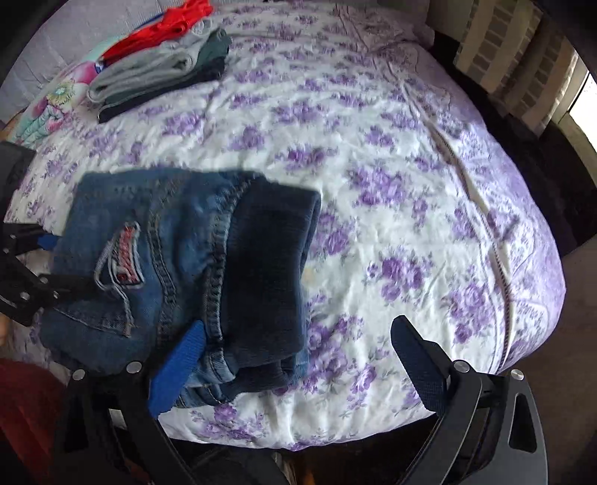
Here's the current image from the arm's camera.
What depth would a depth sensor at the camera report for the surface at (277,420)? approximately 13.1 cm
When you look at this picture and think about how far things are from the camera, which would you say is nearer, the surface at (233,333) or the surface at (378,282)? the surface at (233,333)
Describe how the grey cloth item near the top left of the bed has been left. It is folded and stacked with other cloth items.
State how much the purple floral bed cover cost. The photo can't show what the bed cover cost, so I can't tell.
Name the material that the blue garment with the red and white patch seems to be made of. Denim, with a dark fabric band
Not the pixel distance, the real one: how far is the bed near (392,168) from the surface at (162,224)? approximately 23.5 cm
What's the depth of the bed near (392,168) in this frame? approximately 23.6 cm
